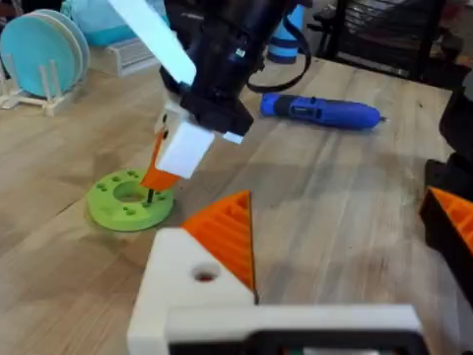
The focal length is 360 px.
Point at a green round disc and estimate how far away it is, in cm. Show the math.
Position in the image: (122, 212)
Opposite edges: (87, 200), (172, 200)
Span in the image = 172 − 87 = 85 px
Physical span ≈ 8.8 cm
Depth = focal length × physical span ÷ span in the image = 360 × 8.8 ÷ 85 = 37.3 cm
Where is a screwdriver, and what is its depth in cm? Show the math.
Position in the image: (337, 113)
Opposite edges: (321, 124), (324, 99)
Span in the image = √((324 − 321)² + (124 − 99)²) = 25 px
Physical span ≈ 4.3 cm
Depth = focal length × physical span ÷ span in the image = 360 × 4.3 ÷ 25 = 61.9 cm
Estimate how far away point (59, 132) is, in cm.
50.6
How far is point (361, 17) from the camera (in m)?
1.63
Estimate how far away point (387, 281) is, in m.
0.36
